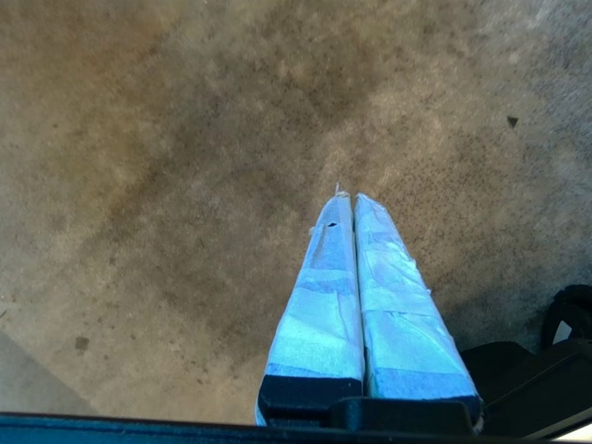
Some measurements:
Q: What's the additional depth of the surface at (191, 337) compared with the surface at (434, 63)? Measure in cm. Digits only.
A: 10.9
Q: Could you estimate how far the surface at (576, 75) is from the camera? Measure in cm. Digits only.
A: 43.1
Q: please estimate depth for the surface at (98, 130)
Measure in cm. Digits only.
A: 48.3
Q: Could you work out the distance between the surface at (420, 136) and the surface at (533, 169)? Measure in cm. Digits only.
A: 14.1
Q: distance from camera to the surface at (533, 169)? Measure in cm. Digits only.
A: 46.0
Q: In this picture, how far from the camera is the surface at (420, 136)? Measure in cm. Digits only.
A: 46.0
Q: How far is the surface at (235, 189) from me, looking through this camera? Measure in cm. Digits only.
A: 49.0
